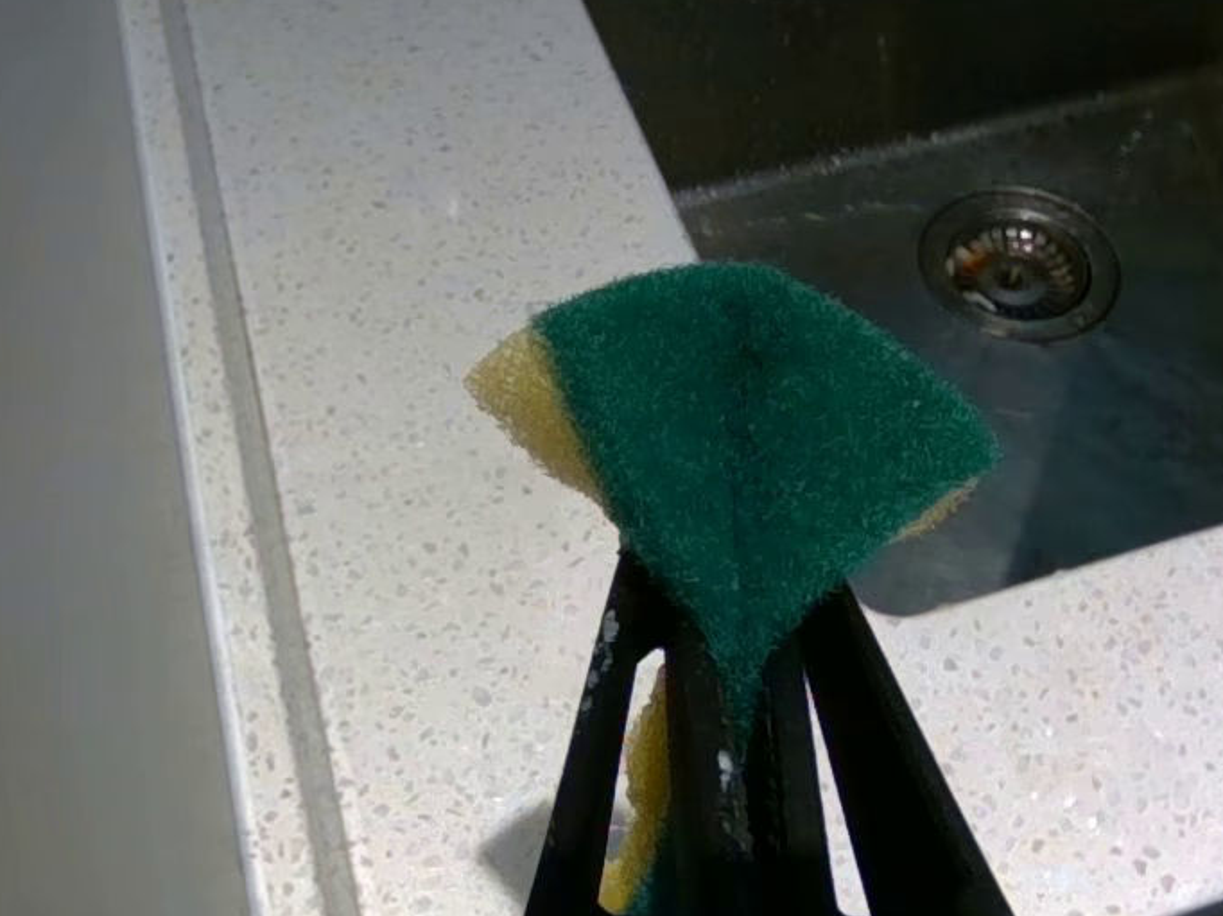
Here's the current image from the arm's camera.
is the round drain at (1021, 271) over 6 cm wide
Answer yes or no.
yes
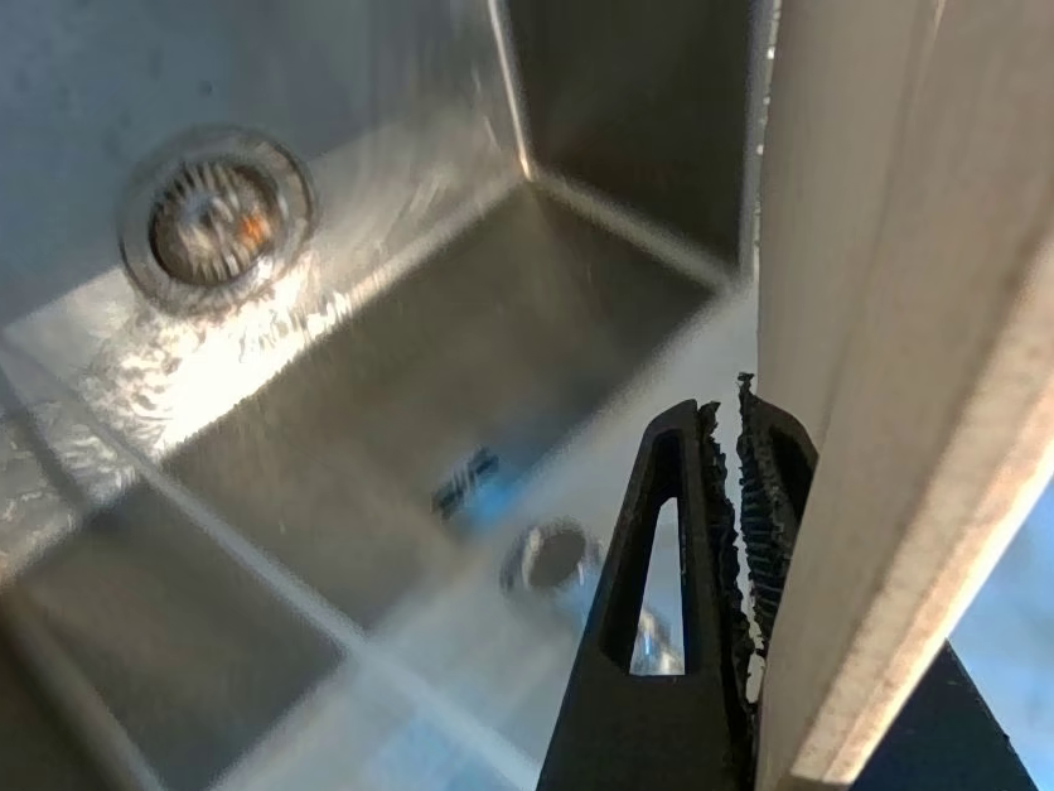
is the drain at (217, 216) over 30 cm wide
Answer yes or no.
no
